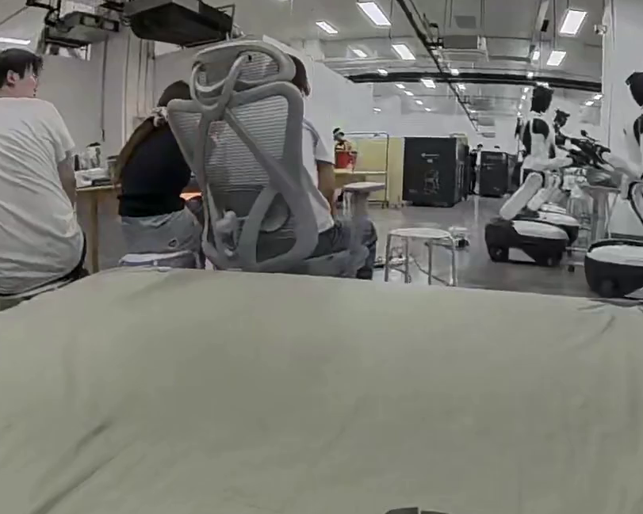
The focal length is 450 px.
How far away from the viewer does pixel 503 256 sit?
11.653 feet

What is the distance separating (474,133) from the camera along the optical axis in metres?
7.03

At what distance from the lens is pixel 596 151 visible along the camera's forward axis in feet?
7.87

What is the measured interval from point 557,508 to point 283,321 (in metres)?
0.62

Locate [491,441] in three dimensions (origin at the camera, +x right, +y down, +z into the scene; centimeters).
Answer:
(17.9, 19.8, 43.1)

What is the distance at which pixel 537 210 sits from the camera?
3835 mm

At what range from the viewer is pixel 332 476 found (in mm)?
402

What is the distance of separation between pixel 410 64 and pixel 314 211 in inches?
278.60

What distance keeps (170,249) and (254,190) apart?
23.56 inches

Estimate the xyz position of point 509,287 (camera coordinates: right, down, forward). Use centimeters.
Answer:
(126.7, 19.0, 286.9)

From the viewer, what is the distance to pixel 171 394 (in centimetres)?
58.5

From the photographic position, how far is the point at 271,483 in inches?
15.57

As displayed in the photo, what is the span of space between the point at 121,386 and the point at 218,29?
746.8 cm

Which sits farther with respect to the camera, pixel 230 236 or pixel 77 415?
pixel 230 236

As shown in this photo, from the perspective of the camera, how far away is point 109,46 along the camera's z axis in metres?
7.02

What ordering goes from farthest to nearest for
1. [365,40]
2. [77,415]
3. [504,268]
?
[365,40] → [504,268] → [77,415]

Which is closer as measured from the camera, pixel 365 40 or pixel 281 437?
pixel 281 437

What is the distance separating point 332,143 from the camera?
170.7cm

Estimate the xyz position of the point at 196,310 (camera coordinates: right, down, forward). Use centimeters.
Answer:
(-27.2, 10.7, 95.5)

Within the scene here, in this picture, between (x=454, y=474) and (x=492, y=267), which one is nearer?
(x=454, y=474)

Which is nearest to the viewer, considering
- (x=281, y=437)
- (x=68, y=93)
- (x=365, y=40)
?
(x=281, y=437)

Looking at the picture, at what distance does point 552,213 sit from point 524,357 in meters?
3.68

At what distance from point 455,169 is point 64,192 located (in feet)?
20.46
